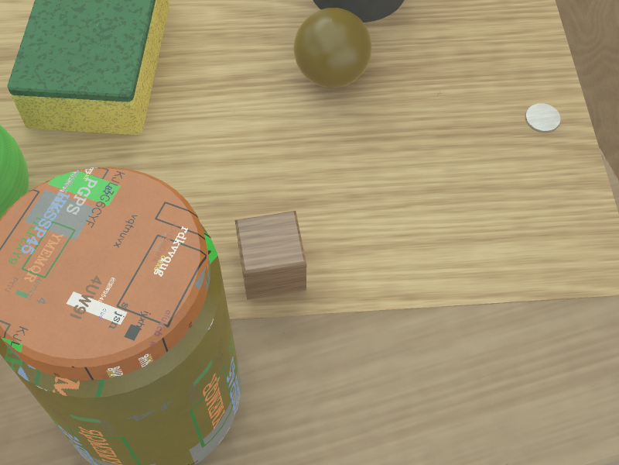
Estimate the camera's range to the ball at pixel [333, 47]. Tell me briefly.
The camera is 44.6 cm from the ball at pixel [333, 47].
Tell me how far into the scene the cube at pixel [271, 255] sits, measured from the camera. Tell me briefly.
About 39.3 cm from the camera.
Need depth of the jar at pixel [118, 317] from the camera. Tell me briefly.
26.7 cm, roughly.
Does the coin at pixel [542, 118] lie farther from the camera than the spot at [230, 340]? True or false?
True
